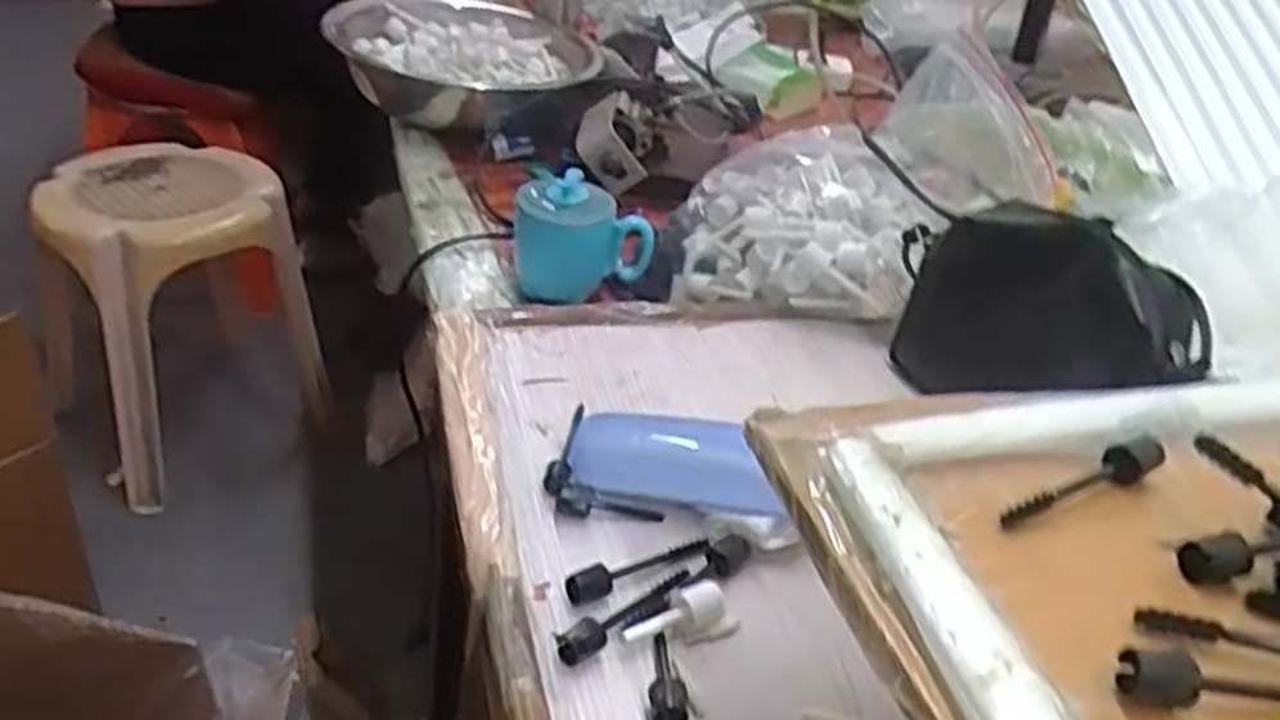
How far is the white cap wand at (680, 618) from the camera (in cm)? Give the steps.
Edges: (622, 638), (725, 601)
True size ≈ 5.4 cm
Size in the image = √((725 − 622)² + (638 − 601)²) = 109 px
Focal length ≈ 1010 px
Depth = focal length × true size / size in the image = 1010 × 5.4 / 109 = 50.0 cm
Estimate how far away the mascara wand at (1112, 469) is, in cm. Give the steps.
Edges: (1000, 514), (1165, 454)
True size ≈ 7.0 cm
Size in the image = √((1165 − 1000)² + (514 − 454)²) = 176 px
Depth = focal length × true size / size in the image = 1010 × 7.0 / 176 = 40.2 cm
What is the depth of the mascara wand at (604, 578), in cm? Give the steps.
Edges: (567, 597), (706, 538)
True size ≈ 7.9 cm
Size in the image = √((706 − 567)² + (597 − 538)²) = 151 px
Depth = focal length × true size / size in the image = 1010 × 7.9 / 151 = 52.8 cm
